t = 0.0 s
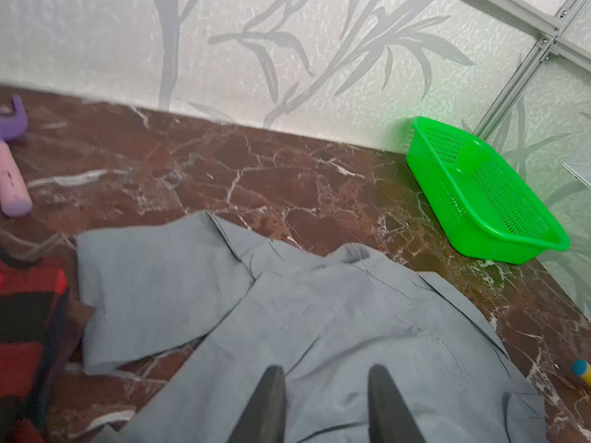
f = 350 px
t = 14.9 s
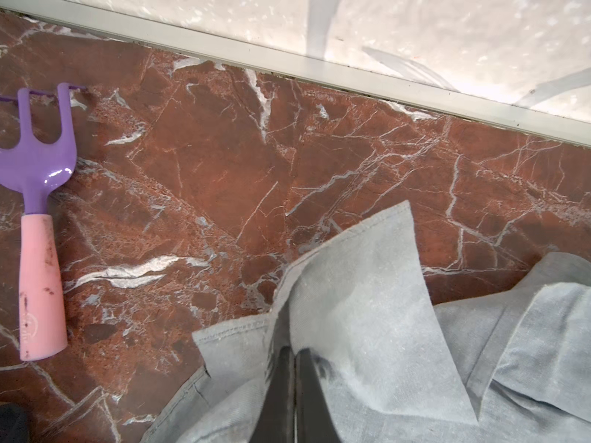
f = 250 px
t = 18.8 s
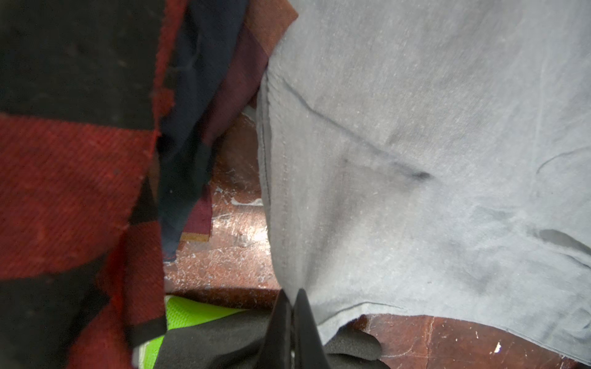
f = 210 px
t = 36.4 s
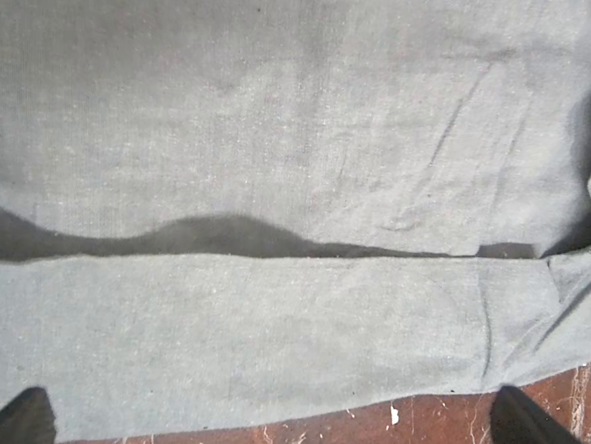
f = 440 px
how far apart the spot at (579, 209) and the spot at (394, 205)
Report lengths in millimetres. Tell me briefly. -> Just about 122 mm.
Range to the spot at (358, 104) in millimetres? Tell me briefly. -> About 184 mm.
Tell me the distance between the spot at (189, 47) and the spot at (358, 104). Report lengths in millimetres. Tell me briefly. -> 73 mm or so.
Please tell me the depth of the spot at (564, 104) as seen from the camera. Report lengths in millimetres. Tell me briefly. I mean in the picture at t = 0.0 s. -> I'd say 749 mm.
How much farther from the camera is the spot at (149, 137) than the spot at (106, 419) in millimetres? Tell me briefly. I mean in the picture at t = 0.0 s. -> 254 mm.
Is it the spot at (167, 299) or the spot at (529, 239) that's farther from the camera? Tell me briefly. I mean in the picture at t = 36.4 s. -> The spot at (529, 239) is the farther one.
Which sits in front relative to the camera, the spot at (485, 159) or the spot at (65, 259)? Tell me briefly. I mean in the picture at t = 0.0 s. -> Should be the spot at (65, 259).
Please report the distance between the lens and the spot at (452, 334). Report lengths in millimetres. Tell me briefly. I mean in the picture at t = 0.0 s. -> Close to 506 mm.
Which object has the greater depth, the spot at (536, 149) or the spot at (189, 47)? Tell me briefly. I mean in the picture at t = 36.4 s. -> The more distant is the spot at (536, 149).
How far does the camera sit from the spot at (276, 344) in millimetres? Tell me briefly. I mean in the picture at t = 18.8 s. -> The depth is 64 mm.
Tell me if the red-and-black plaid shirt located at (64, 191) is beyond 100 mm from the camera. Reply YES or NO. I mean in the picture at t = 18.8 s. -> NO
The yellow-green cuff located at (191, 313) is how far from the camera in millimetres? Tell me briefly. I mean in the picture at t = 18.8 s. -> It's 140 mm away.
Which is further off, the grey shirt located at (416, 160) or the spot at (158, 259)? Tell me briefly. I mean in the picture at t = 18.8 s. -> That would be the grey shirt located at (416, 160).
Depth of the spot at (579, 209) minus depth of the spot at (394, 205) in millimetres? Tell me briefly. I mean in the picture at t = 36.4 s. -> About 48 mm further away.
